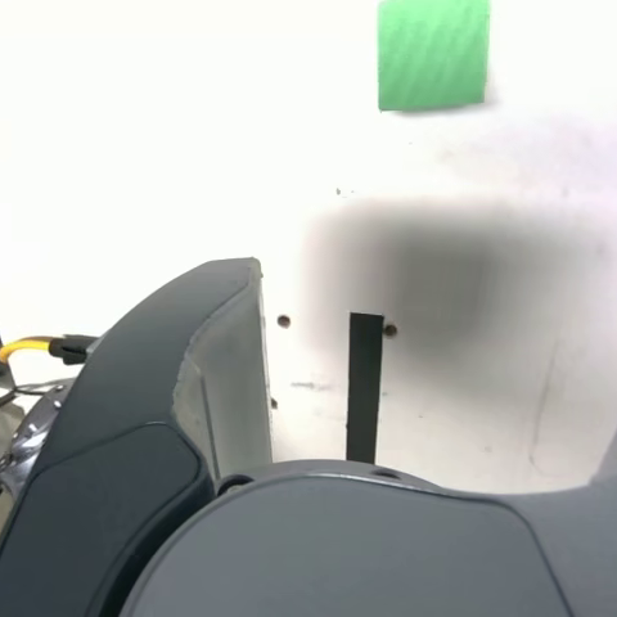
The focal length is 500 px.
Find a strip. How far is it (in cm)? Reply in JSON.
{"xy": [365, 384], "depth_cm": 31.7}
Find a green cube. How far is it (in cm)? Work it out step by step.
Location: (432, 52)
Opposite edges: (377, 56), (487, 56)
Span in pixels = 487 − 377 = 110 px
Physical span ≈ 4.1 cm
Depth = focal length × physical span ÷ span in pixels = 500 × 4.1 ÷ 110 = 18.6 cm
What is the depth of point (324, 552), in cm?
5.4
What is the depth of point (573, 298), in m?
0.255
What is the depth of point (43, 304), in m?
0.370
